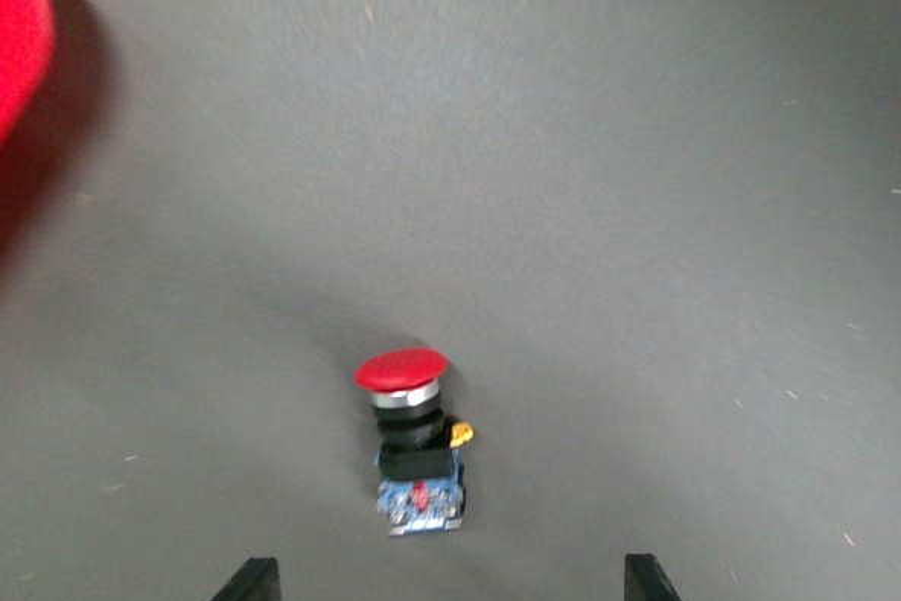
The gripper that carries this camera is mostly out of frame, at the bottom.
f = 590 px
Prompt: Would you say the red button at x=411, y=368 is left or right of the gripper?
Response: Should be left.

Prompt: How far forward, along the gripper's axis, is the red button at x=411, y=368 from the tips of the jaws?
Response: 8.4 cm.

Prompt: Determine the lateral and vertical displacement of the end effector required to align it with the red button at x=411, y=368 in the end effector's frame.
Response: Move the gripper 2.3 cm left and 5.6 cm up.

